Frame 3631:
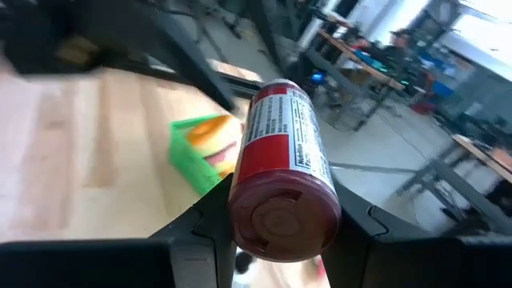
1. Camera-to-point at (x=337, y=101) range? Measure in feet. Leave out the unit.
11.7
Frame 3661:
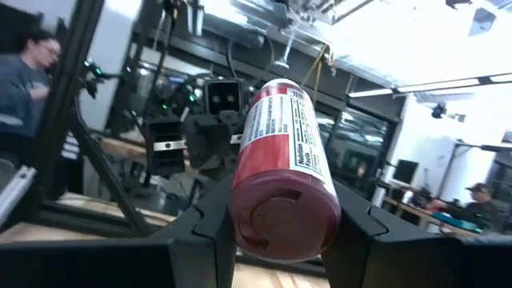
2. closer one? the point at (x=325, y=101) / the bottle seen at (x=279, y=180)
bottle seen at (x=279, y=180)
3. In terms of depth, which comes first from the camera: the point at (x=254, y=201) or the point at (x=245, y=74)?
point at (x=254, y=201)
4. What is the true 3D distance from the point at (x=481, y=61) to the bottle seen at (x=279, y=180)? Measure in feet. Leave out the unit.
13.9
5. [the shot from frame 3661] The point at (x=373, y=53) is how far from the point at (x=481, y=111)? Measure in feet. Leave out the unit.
5.7
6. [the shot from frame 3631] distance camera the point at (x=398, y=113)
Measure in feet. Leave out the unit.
16.6
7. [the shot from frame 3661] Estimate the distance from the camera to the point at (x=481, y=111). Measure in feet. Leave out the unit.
12.2
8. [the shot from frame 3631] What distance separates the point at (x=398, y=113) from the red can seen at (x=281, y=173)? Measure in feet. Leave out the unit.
18.9
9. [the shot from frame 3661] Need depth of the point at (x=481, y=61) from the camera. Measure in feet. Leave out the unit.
10.3
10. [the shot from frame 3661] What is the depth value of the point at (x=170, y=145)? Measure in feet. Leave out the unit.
0.9
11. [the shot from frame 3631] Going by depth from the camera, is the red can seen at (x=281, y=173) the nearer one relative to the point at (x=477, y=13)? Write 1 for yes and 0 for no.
1
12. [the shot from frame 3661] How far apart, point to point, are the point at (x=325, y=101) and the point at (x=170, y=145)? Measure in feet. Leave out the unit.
15.2
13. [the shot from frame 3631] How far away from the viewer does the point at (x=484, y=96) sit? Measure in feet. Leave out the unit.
13.9
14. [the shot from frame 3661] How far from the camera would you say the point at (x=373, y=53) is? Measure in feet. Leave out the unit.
12.8
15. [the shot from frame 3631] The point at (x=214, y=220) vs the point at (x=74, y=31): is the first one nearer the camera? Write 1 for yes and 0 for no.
1
